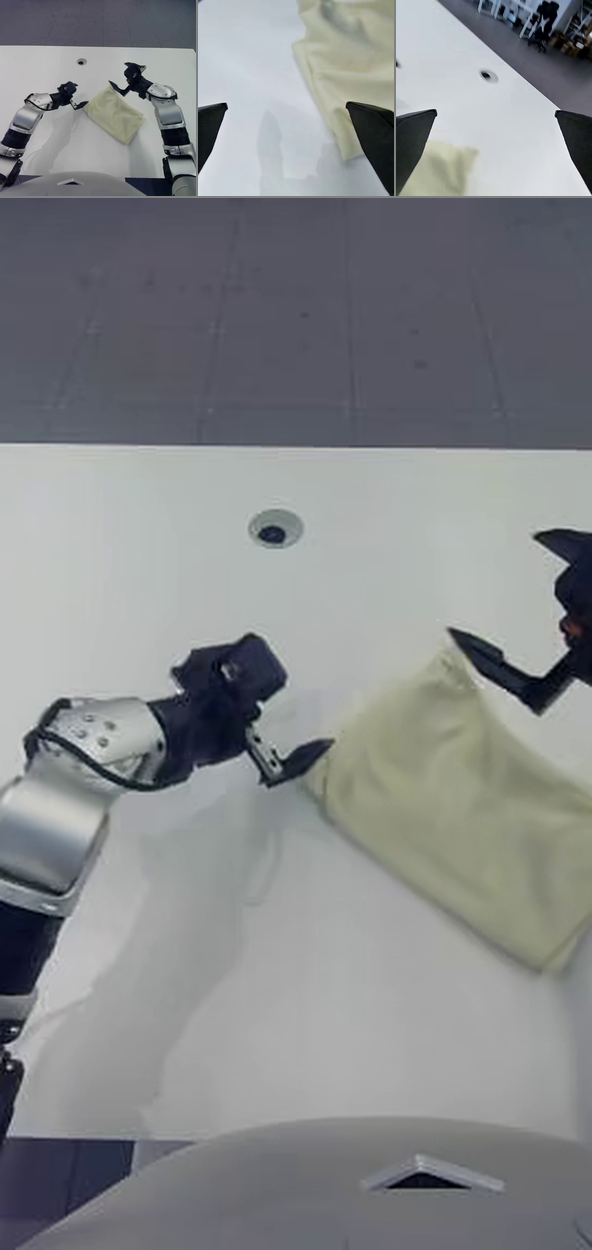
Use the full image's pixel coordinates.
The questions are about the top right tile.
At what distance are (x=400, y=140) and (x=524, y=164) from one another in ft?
0.641

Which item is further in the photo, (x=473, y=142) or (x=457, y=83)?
(x=457, y=83)

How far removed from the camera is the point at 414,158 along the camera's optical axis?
74 mm

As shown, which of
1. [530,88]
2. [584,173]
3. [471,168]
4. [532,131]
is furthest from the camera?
[530,88]

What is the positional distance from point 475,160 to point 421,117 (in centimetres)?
12.9

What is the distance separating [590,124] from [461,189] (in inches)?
6.52

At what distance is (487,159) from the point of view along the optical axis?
0.189m

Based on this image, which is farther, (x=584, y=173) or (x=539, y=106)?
(x=539, y=106)

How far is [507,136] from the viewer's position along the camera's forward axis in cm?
23.0

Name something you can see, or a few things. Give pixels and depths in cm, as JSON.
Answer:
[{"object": "t-shirt", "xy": [444, 167], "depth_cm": 16.4}]

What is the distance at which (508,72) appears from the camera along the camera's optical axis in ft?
1.269

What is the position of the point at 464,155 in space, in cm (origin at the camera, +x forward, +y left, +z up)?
(18.1, 4.3, -8.5)

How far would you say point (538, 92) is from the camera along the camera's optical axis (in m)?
0.376

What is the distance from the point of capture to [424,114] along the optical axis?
8.6 cm

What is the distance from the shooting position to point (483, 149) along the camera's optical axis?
198 mm

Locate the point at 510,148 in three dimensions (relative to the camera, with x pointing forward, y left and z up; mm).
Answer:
(216, -29, -89)

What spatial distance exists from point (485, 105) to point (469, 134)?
2.99 inches

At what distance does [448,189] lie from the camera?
150 mm
